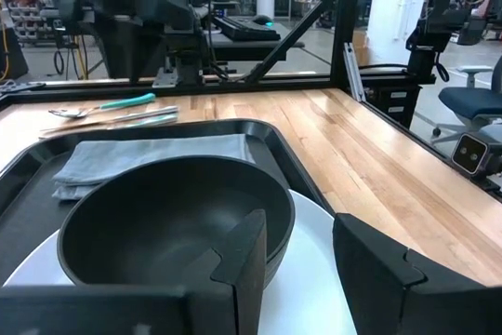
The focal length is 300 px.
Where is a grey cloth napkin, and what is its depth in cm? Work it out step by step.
Location: (101, 158)
Edges: (53, 176), (244, 134)
Span in the image = sqrt((244 - 53)^2 + (176 - 134)^2) = 196 px
Real span ≈ 26.7 cm
Depth = focal length * real span / span in the image = 300 * 26.7 / 196 = 40.9 cm
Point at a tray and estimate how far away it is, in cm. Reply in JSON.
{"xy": [19, 215], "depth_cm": 33.4}
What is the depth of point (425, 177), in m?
0.40
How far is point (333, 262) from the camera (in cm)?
26.6
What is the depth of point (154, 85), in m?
0.67
